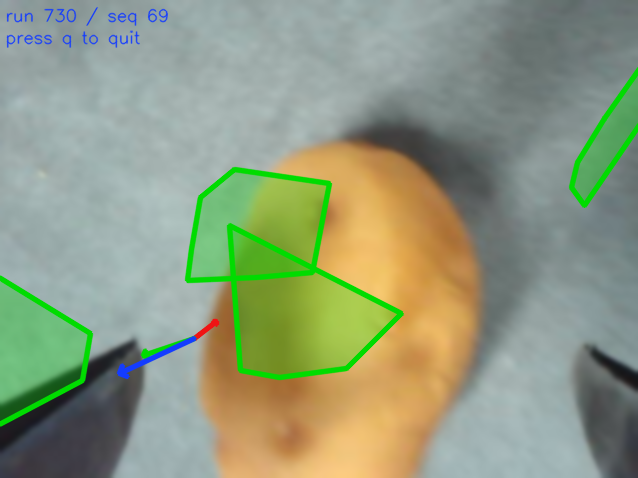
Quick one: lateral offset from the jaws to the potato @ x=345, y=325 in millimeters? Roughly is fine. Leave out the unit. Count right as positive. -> -5
